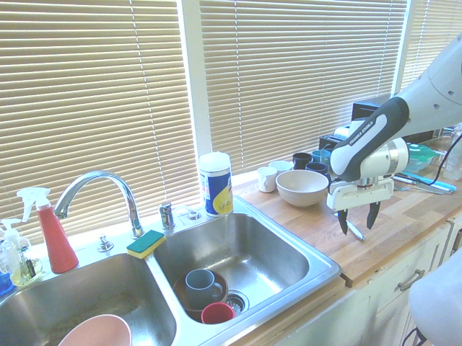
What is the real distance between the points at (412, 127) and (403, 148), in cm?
16.4
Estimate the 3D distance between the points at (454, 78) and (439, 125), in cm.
9.6
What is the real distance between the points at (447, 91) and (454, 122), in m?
0.07
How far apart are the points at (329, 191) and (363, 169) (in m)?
0.17
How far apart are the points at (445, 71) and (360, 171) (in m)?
0.26
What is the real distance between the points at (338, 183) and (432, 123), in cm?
33.2
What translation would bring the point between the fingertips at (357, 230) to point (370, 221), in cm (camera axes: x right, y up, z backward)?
3.6, 2.8, 0.7
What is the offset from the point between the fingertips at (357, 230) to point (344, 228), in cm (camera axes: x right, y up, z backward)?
-5.1, 1.0, 2.7
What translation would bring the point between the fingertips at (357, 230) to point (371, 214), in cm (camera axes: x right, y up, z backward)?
3.4, 5.1, 1.7
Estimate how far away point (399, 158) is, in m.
0.65
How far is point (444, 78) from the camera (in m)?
0.43
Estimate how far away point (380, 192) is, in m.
0.82
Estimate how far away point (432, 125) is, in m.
0.49
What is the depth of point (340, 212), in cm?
82.7
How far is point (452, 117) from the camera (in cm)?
46.1
